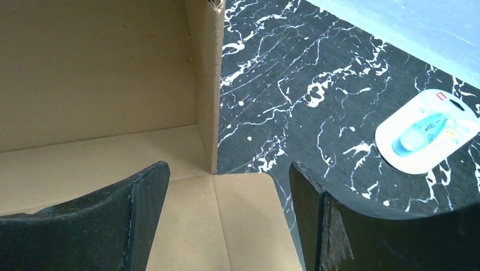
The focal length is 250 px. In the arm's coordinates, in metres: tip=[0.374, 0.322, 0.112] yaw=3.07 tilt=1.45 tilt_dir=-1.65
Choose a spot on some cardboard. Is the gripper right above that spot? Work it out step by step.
Cardboard: pixel (110, 63)
Spot straight below the gripper: (222, 211)
Gap right in the picture ~ -0.086 m
Gap up in the picture ~ 0.075 m
Picture right, in the arm's axes = (cos(yaw), sin(yaw)) = (cos(3.07), sin(3.07)) = (-0.997, 0.072)
Picture up, in the arm's axes = (-sin(yaw), cos(yaw)) = (-0.072, -0.997)
Move = gap right * picture right + gap up * picture up = -0.086 * (-0.997, 0.072) + 0.075 * (-0.072, -0.997) = (0.080, -0.081) m
Goal = tip + move = (0.374, 0.322) + (0.080, -0.081) = (0.454, 0.241) m
Length of the move = sqrt(0.080**2 + (-0.081)**2) = 0.114 m
Lined up (within 0.02 m)? 0.114 >= 0.02, so no
